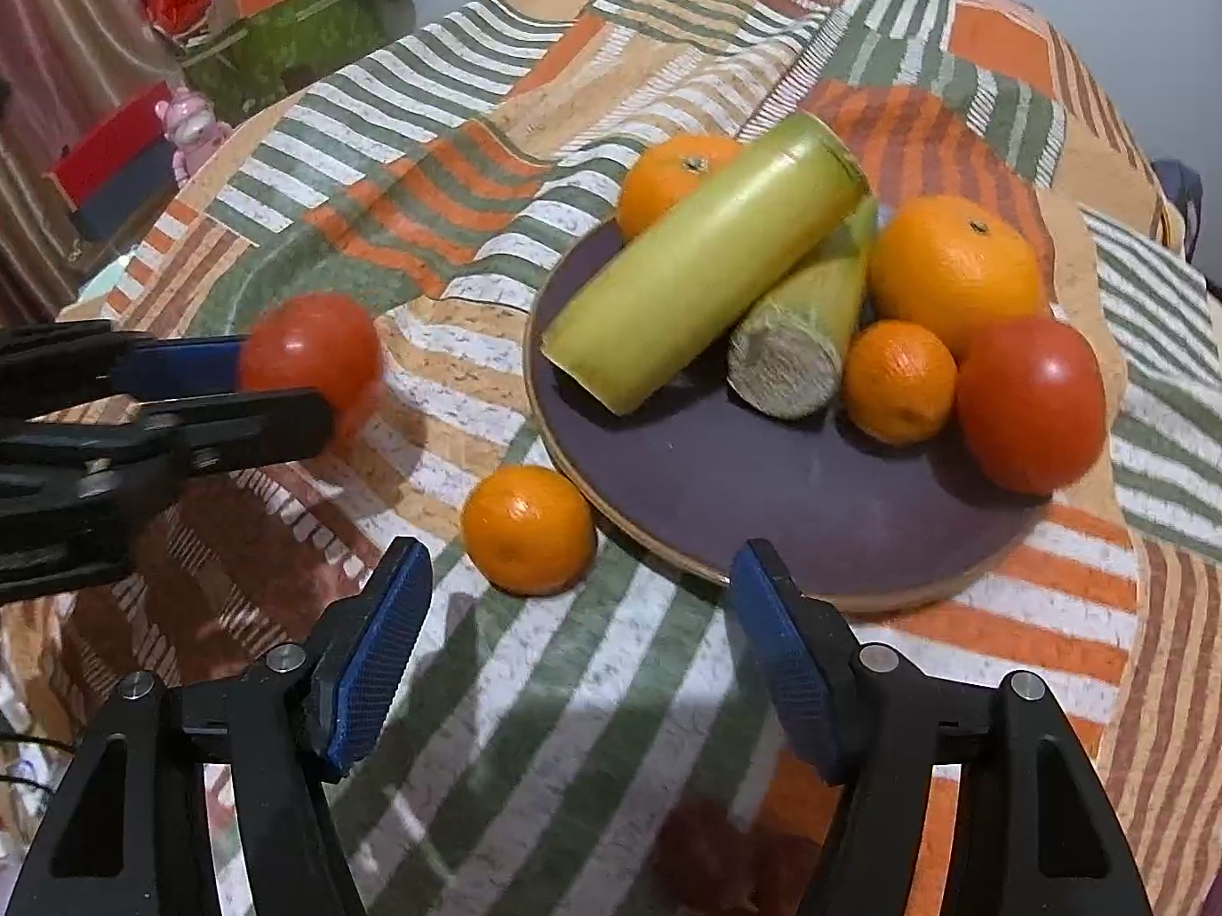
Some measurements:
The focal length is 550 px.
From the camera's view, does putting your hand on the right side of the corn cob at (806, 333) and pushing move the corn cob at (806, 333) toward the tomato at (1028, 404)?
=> no
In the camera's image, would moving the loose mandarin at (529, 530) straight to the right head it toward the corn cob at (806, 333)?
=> yes
